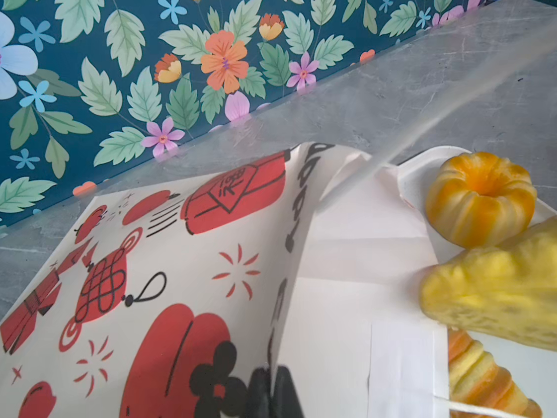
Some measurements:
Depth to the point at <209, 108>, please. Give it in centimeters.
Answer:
about 50.0 centimeters
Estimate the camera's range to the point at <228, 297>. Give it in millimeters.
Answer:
about 129 millimeters
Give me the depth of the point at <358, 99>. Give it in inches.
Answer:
about 19.3 inches
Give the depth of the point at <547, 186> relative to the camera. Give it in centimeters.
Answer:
about 35.7 centimeters
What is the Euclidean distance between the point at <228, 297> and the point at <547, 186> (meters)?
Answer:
about 0.385 meters
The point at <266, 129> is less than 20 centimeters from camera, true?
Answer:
no
